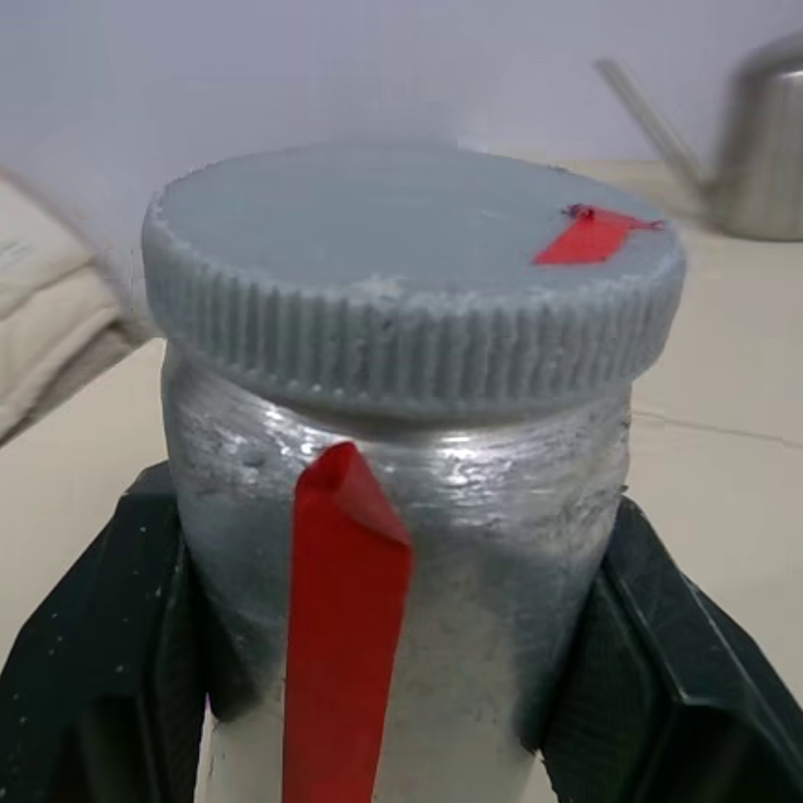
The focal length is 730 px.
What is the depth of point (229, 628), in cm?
6.9
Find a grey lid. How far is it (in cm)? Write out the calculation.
Position in the image: (360, 277)
Edge pixels: (147, 273), (680, 289)
Size in pixels = sqrt((680 - 147)^2 + (289 - 273)^2) = 533 px
Real size: about 4.4 cm
Depth = focal length * real size / size in pixels = 730 * 4.4 / 533 = 6.0 cm
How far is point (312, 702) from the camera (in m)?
0.064
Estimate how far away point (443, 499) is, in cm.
5.8
